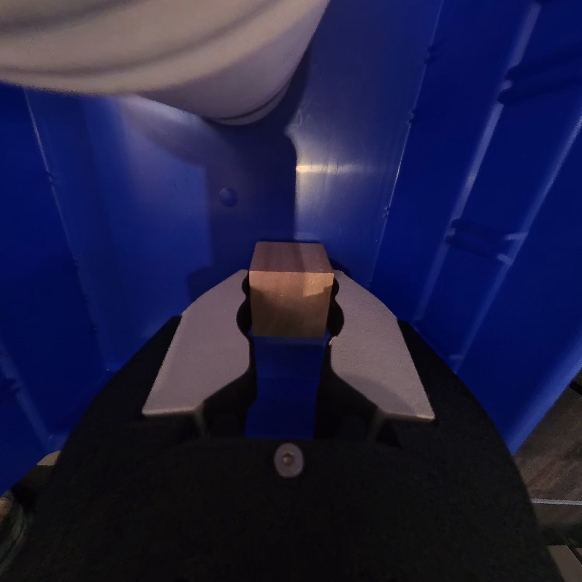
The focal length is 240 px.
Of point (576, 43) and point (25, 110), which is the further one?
point (25, 110)

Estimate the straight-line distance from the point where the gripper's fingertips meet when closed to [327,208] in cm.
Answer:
4.3

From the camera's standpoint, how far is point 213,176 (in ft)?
0.426

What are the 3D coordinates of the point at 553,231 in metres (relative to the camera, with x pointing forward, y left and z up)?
(0.066, -0.071, 0.016)

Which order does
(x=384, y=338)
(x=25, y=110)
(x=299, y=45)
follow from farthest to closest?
(x=25, y=110) > (x=384, y=338) > (x=299, y=45)

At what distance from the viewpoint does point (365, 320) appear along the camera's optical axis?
0.092 meters

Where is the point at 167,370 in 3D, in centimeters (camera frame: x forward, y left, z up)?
(7.1, 3.6, -2.3)

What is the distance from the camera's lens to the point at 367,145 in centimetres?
12.7

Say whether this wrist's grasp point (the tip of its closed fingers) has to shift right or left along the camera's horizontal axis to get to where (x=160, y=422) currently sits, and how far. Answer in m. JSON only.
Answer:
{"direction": "left", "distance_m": 0.032}

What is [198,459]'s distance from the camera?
0.160 feet

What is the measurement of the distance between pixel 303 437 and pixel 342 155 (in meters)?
0.167

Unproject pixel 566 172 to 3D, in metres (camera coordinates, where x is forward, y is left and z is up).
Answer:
(0.064, -0.072, 0.031)

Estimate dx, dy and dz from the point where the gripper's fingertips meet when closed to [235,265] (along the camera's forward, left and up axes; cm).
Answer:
(0.8, 3.5, 0.6)

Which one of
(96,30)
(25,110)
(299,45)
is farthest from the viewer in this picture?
(25,110)

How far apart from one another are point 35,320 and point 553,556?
3305 millimetres

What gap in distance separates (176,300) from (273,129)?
0.116 m

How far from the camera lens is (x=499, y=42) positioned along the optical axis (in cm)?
8.0

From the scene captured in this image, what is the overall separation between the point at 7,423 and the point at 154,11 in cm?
18.0

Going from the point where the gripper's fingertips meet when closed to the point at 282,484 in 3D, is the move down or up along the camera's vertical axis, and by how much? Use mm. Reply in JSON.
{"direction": "down", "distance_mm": 45}

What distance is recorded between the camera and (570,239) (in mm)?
63

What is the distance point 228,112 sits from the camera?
0.272 ft

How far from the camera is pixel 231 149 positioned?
125 mm

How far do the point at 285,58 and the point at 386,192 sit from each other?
0.323 feet

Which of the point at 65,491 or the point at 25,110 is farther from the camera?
the point at 25,110

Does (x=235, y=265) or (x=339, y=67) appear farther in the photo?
(x=235, y=265)

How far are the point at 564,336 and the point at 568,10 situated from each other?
85 millimetres

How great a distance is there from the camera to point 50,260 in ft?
0.427
